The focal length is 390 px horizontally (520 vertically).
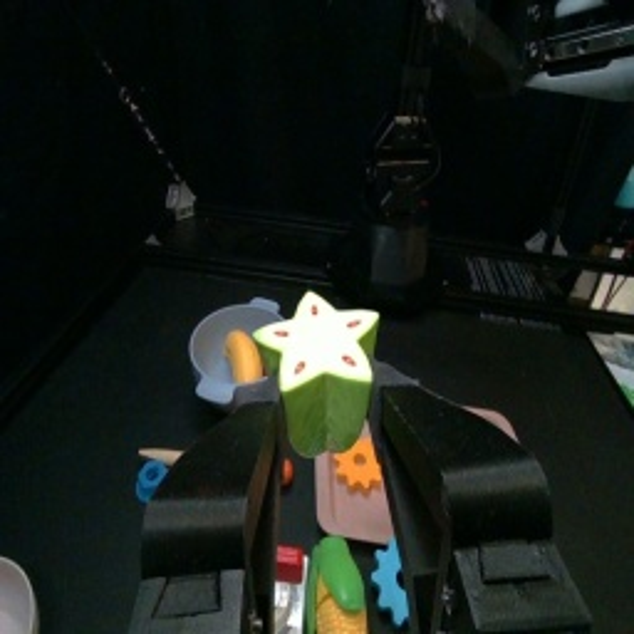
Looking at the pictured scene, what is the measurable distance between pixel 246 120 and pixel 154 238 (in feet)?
0.89

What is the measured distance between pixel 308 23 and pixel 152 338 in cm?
52.9

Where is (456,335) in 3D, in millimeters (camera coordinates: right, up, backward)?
(239, -20, -668)

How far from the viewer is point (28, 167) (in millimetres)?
504

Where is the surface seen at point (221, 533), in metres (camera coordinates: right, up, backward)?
(-0.017, -0.029, -0.070)

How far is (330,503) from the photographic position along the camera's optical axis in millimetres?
415

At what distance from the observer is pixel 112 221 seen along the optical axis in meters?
0.67

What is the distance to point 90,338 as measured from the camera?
1.979 feet

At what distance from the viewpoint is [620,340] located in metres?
0.69

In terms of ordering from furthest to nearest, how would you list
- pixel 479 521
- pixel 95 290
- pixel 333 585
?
pixel 95 290 > pixel 333 585 > pixel 479 521

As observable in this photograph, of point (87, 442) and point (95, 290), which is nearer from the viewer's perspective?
point (87, 442)

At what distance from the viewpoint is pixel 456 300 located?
2.376ft

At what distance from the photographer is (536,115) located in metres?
0.78

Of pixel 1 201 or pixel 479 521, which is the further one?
pixel 1 201

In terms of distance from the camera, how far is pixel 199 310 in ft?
2.20

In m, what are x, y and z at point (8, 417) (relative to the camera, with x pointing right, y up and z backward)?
(-0.392, -0.093, -0.486)

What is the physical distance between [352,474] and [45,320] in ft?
1.53

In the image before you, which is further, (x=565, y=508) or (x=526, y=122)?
(x=526, y=122)

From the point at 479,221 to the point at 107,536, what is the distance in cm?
83.1

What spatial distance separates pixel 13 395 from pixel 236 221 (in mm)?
508

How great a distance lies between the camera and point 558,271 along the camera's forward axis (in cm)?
82.0

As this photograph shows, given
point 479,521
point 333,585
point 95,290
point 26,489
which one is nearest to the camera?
point 479,521

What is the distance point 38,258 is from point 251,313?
29.7 cm
